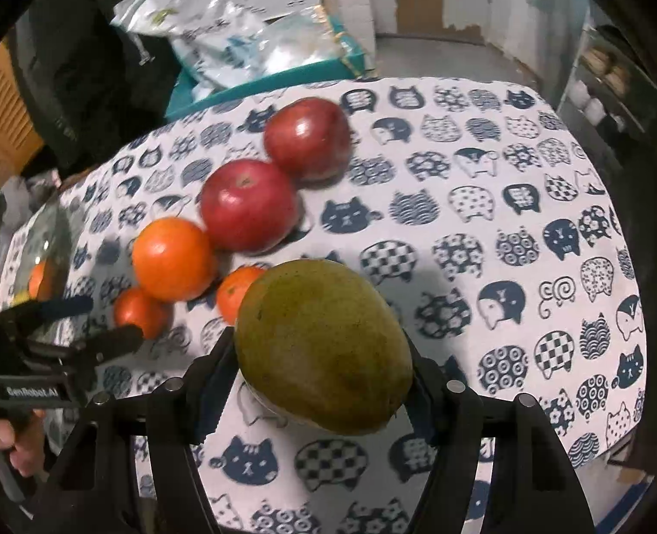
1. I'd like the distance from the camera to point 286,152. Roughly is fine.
about 171 millimetres
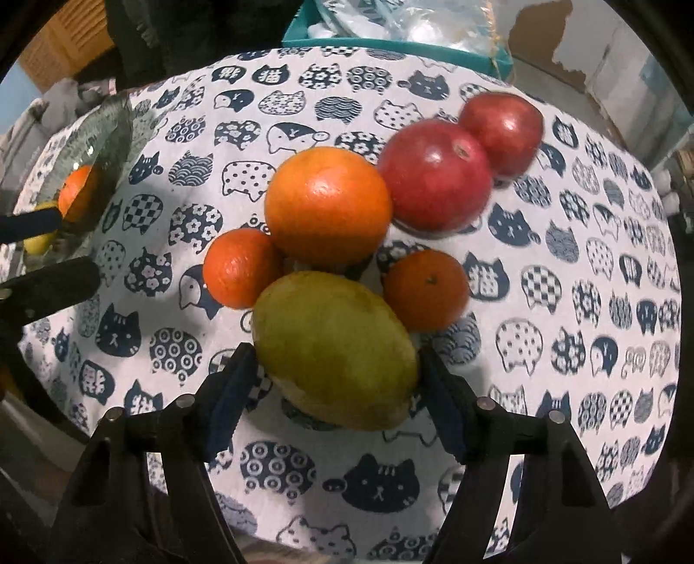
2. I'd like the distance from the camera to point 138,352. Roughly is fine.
about 141 millimetres
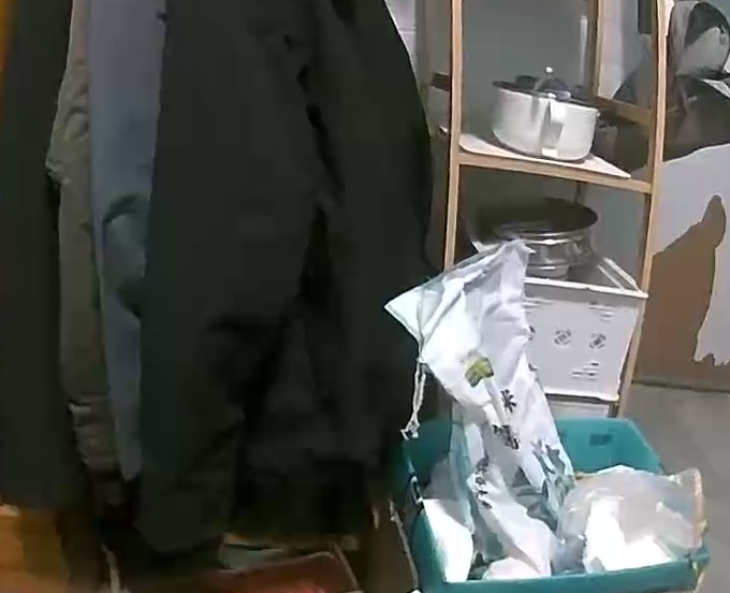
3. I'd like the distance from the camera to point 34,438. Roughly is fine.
about 631 millimetres
